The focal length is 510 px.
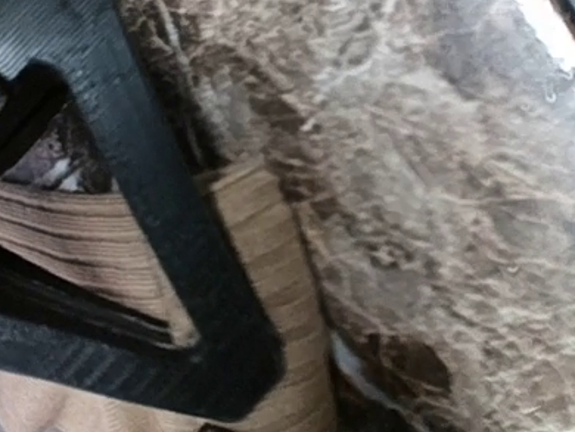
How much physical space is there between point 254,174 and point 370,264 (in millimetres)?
28

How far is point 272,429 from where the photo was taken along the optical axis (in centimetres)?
8.8

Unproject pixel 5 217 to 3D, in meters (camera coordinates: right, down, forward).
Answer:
(-0.079, 0.002, 0.127)

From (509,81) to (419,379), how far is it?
0.194ft

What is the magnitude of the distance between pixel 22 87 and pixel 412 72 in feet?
0.213

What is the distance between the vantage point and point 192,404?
0.078 m

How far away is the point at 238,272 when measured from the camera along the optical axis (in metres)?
0.074

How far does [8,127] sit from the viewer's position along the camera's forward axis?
0.229 ft

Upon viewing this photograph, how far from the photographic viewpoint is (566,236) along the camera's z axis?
8.2cm

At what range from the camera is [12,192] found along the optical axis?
0.126 m

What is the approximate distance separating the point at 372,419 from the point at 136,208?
5.9 centimetres

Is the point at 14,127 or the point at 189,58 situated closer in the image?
the point at 14,127

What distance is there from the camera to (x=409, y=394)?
96 mm

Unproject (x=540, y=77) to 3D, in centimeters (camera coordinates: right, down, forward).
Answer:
(4.5, -2.4, 7.9)

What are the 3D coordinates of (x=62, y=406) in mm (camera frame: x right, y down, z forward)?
(-64, 56, 129)

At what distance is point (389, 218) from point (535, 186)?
28 mm

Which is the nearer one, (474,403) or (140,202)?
(140,202)

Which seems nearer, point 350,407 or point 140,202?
point 140,202

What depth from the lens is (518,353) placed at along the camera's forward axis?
0.088 m

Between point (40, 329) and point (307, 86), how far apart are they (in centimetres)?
6.4

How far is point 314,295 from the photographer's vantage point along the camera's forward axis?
93 mm
